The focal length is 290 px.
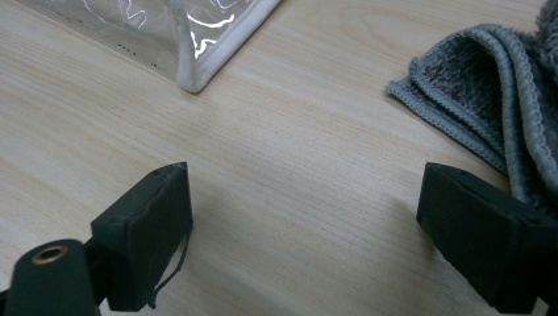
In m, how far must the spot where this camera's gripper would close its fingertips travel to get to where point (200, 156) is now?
0.041

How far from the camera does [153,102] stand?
0.421ft

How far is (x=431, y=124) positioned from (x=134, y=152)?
4.86 inches

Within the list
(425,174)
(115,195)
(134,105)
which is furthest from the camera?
(134,105)

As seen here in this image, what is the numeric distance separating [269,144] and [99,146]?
0.230 feet

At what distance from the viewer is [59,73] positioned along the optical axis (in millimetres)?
138

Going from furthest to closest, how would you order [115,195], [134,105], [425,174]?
[134,105] > [115,195] > [425,174]

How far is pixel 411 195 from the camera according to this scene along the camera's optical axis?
105 millimetres

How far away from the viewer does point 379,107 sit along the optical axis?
12.5cm

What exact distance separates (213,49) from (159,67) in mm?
28

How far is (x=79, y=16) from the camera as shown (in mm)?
159

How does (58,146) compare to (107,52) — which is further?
(107,52)

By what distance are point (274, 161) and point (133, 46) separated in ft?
0.323

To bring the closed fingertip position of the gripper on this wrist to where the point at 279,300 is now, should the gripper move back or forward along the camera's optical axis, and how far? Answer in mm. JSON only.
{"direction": "back", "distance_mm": 23}

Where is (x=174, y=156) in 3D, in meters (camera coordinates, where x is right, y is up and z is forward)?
(-0.042, 0.001, 0.115)

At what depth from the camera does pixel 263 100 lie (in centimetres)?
12.8

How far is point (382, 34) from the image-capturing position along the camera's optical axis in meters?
0.148

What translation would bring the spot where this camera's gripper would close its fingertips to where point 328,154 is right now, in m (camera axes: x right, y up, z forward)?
(0.011, 0.008, 0.002)

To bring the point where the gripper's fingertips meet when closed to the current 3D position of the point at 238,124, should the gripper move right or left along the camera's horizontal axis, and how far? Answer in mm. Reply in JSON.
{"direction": "left", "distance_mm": 26}

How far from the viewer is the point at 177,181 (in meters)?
0.077

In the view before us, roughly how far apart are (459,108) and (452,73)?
0.018 m

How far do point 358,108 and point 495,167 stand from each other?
2.25 inches

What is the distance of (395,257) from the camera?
0.095 m

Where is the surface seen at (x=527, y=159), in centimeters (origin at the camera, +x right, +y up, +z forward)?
(8.0, -0.1, 9.2)

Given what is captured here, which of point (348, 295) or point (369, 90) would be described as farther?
point (369, 90)

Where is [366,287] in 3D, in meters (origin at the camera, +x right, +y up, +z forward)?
(0.028, -0.041, 0.091)

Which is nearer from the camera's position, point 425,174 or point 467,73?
point 425,174
